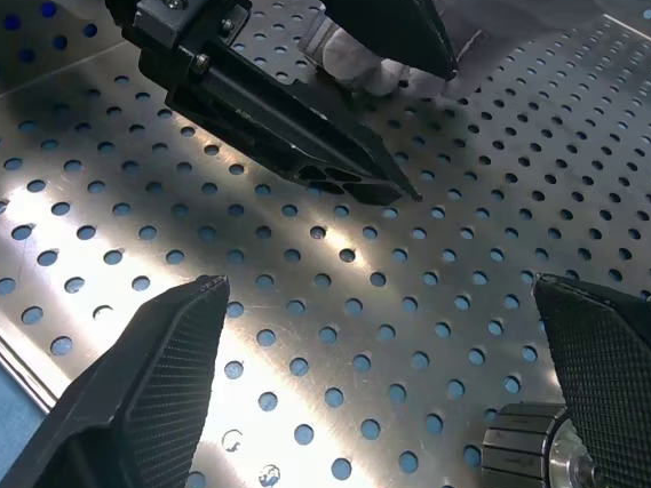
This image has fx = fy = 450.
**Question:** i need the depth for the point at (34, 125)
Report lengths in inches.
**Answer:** 7.3

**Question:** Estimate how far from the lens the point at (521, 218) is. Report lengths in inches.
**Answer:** 8.7

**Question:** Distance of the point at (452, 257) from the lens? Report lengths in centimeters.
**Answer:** 20.1

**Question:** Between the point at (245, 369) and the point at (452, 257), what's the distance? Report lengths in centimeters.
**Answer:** 10.4

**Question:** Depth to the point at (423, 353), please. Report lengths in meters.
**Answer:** 0.169

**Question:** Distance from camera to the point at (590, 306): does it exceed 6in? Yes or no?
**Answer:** No

